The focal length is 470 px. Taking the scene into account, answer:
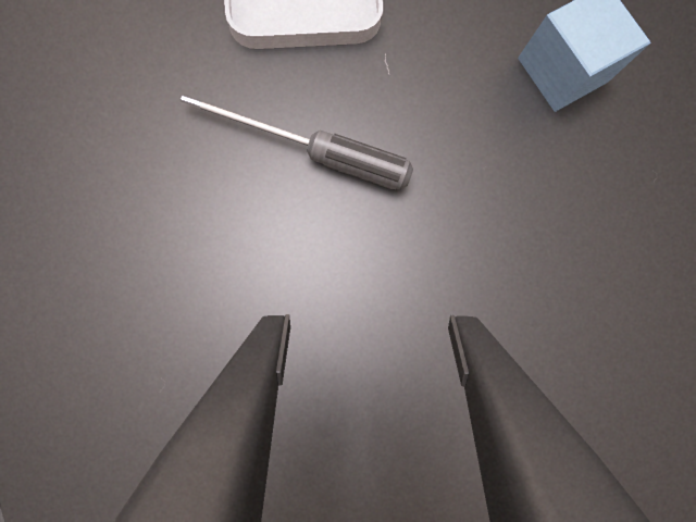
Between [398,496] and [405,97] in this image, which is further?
[405,97]

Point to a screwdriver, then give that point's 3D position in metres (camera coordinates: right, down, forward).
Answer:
(337, 152), at (-0.005, -0.051, 0.223)

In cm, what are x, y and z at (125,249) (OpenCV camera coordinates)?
(-10.6, -0.5, 22.5)

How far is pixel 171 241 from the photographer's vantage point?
0.227 meters

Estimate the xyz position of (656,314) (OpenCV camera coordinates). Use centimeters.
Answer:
(15.2, 2.7, 23.3)

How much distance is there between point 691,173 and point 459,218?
126 millimetres

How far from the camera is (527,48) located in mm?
241

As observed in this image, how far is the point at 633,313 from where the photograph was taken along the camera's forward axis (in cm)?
23.2

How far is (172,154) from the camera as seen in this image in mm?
234

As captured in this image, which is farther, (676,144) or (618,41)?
(676,144)

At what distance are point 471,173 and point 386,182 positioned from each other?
0.047 m

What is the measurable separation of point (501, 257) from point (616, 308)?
0.200ft

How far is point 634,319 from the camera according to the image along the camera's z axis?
232 mm

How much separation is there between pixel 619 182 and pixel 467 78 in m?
0.095

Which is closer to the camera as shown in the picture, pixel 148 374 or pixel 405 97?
pixel 148 374

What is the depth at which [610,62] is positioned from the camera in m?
0.215

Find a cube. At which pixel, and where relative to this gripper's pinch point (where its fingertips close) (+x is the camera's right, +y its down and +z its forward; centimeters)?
[581,49], offset (10.2, -11.0, 11.0)

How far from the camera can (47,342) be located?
216 millimetres

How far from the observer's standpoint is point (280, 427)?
0.705 feet
